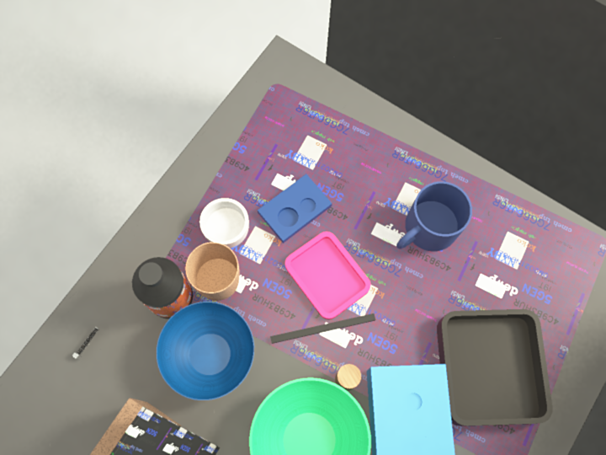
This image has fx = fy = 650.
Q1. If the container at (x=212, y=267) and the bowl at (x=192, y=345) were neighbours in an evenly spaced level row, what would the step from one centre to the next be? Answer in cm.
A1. 11.3

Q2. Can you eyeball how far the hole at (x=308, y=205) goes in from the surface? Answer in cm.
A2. 0.5

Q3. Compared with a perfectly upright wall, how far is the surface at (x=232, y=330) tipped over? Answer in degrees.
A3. 45

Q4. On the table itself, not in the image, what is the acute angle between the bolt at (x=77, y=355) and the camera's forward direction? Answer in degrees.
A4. 30

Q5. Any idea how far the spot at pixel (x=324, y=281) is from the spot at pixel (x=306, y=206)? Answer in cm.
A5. 12.4

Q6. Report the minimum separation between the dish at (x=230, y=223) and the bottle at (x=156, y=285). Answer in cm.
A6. 6.5

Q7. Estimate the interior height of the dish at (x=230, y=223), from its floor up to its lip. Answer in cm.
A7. 2.8

